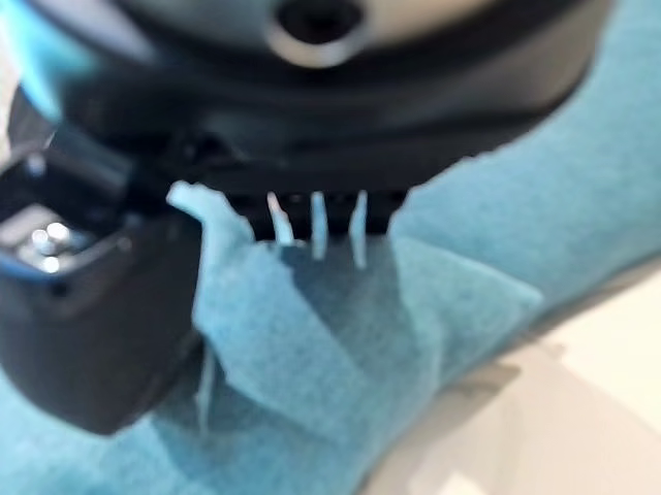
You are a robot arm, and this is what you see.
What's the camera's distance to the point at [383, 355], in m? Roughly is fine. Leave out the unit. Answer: 0.12
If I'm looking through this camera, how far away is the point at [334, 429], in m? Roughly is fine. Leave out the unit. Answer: 0.11
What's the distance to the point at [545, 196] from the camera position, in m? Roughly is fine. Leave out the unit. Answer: 0.14
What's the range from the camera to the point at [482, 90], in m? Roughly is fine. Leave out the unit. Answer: 0.05
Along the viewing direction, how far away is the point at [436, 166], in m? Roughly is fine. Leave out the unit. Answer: 0.06
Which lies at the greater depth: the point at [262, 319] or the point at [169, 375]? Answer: point at [262, 319]
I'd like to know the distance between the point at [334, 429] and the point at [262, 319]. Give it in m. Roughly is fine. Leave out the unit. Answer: 0.05
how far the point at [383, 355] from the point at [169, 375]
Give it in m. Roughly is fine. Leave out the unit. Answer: 0.07
